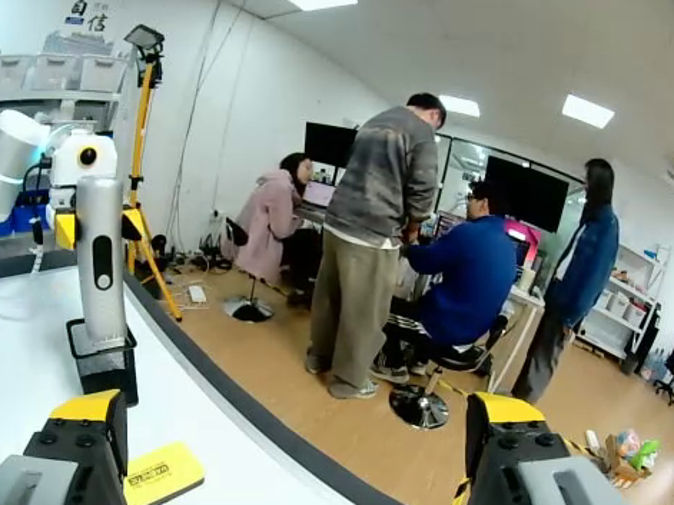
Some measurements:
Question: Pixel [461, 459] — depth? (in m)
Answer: 1.153

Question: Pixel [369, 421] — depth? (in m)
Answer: 1.346

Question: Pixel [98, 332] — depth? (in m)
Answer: 0.234

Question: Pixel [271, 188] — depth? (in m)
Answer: 1.757

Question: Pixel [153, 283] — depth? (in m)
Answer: 1.916

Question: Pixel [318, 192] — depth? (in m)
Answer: 2.267

